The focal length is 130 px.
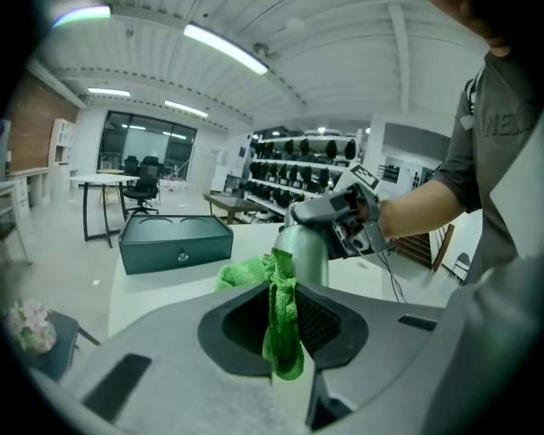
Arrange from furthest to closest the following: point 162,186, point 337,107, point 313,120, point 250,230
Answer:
point 162,186
point 313,120
point 337,107
point 250,230

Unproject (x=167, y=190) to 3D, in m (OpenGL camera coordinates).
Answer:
(-3.856, 0.962, -3.727)

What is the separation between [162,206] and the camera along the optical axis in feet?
7.944

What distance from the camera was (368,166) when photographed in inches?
65.15

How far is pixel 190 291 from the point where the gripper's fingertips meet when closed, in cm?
20.5

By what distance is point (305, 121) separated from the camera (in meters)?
2.549

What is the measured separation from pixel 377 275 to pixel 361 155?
79.24 inches

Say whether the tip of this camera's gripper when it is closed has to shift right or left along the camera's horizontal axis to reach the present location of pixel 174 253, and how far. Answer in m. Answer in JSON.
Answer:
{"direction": "left", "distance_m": 0.218}

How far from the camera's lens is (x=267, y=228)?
656 mm

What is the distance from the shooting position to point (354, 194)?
177mm

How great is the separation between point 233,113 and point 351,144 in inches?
137.56

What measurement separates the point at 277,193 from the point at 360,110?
84.28 inches

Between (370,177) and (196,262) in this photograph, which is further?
(196,262)

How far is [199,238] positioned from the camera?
10.07 inches

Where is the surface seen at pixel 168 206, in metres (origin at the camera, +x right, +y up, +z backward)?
(-2.536, 0.257, -2.508)

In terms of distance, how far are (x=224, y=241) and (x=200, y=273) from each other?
0.307 ft

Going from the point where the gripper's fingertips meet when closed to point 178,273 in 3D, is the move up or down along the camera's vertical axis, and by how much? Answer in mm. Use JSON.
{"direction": "down", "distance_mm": 65}

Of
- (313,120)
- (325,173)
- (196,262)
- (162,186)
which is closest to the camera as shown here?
(196,262)

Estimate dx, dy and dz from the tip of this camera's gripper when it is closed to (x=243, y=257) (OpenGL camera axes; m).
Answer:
(-0.102, -0.062, -0.243)

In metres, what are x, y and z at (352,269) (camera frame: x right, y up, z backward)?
(0.290, -0.200, -0.433)

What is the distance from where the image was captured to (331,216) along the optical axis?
152 mm

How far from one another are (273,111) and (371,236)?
12.523 feet

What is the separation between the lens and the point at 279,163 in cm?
214.9

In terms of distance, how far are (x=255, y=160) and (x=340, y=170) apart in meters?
1.790

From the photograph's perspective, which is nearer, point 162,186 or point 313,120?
point 313,120

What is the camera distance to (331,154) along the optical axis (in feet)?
5.149

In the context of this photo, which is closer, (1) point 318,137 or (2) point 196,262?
(2) point 196,262
